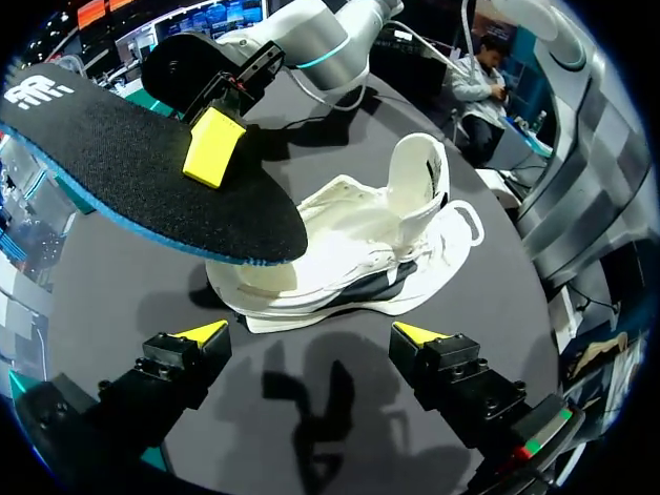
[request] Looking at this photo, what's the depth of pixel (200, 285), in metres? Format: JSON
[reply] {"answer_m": 0.235}
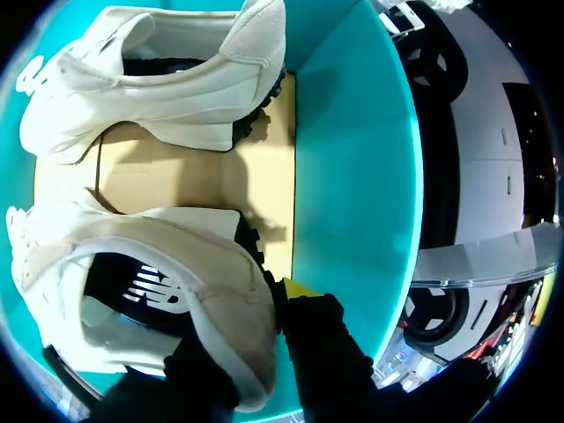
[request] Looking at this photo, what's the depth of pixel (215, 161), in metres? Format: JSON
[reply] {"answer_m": 0.163}
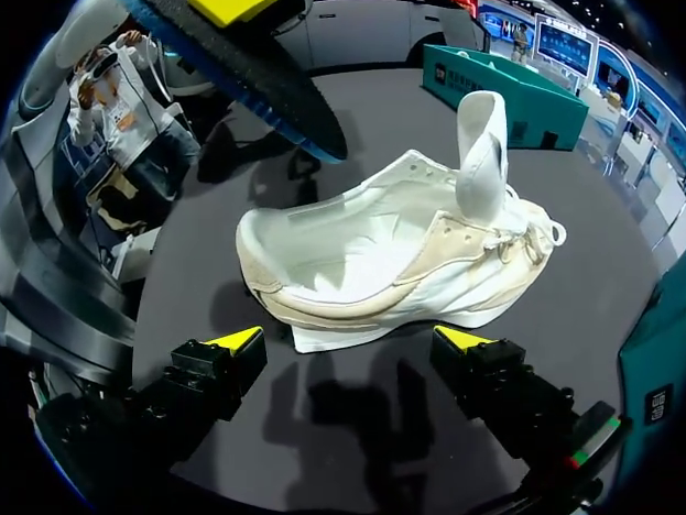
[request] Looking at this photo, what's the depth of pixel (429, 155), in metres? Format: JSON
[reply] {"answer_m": 0.320}
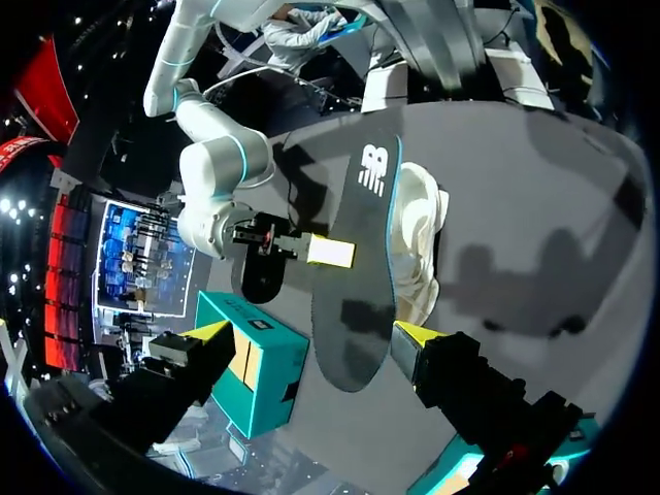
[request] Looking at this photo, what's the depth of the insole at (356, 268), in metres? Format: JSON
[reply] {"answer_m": 0.189}
